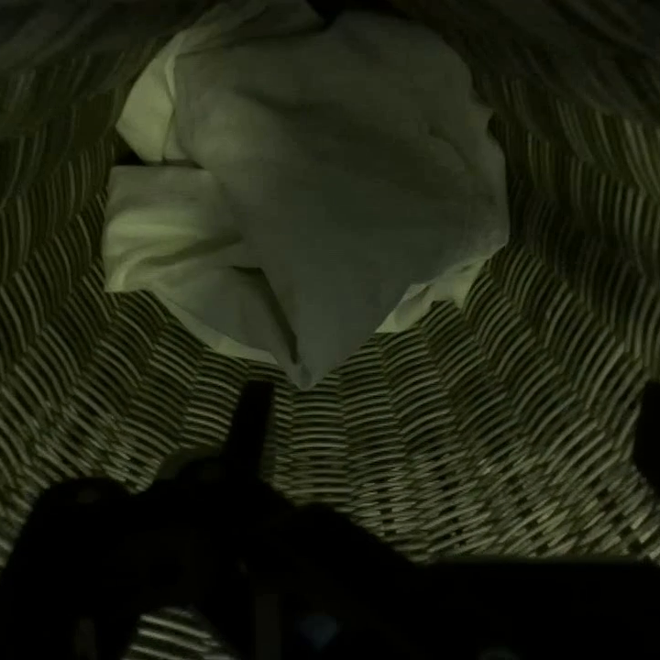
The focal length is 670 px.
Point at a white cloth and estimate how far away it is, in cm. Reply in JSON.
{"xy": [359, 174], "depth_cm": 29.7}
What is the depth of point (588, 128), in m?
0.223
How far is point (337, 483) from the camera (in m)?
0.330
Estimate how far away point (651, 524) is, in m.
0.246
